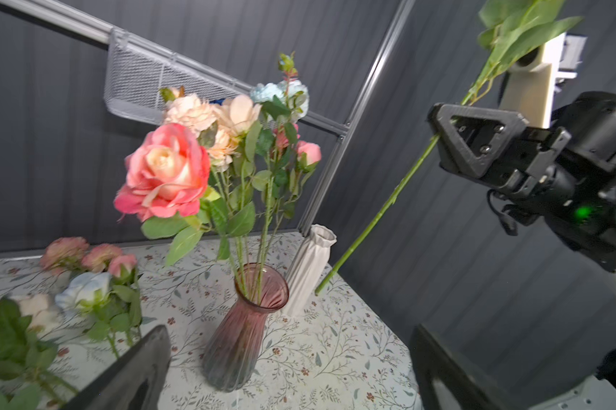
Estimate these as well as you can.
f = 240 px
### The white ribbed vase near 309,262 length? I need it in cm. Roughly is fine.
approx. 26 cm

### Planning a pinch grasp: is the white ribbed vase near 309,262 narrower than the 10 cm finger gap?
yes

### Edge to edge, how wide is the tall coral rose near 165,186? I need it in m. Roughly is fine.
approx. 0.07 m

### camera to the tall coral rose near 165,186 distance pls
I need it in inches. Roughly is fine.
approx. 7 in

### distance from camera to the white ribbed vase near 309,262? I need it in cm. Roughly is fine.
approx. 60 cm

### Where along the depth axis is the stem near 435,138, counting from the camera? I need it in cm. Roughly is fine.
approx. 25 cm

